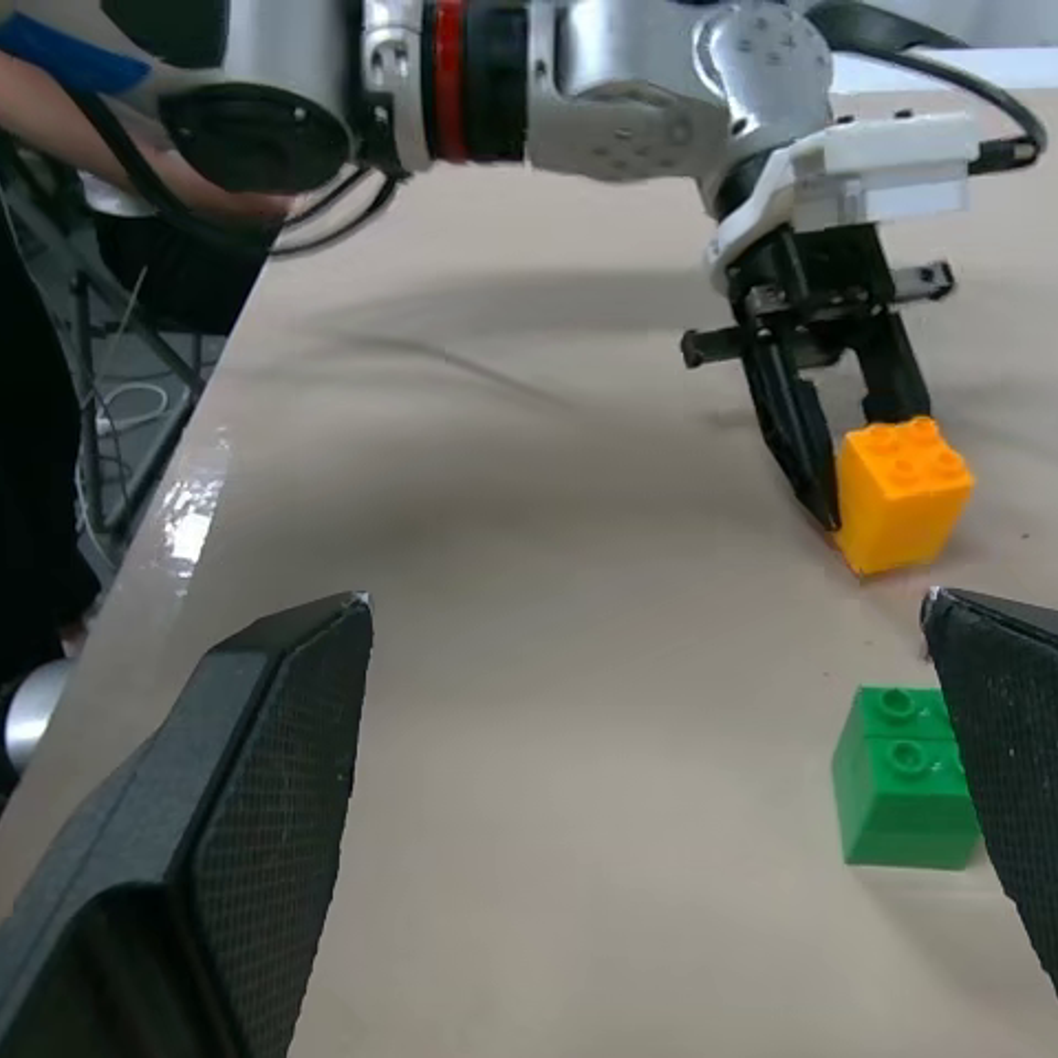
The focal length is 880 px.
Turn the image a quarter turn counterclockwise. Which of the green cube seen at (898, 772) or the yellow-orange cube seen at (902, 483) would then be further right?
The green cube
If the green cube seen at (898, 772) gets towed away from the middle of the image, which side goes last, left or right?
Left
